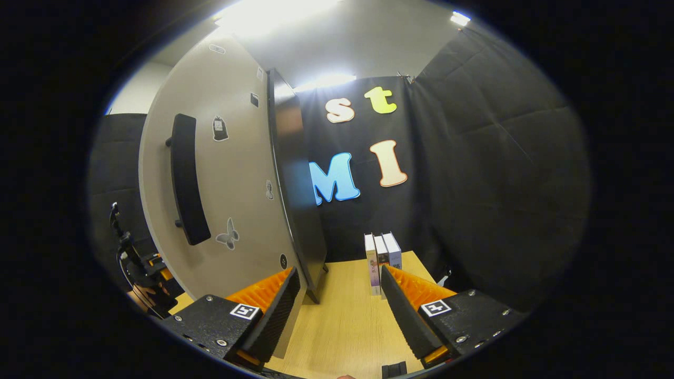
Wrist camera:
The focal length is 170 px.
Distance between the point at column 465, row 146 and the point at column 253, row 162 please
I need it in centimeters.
About 83.1 cm.
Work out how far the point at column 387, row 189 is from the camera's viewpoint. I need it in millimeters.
About 934 mm.
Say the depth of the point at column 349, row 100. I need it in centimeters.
About 103.4 cm.
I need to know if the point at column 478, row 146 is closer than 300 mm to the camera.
No.
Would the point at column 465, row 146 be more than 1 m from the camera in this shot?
No.
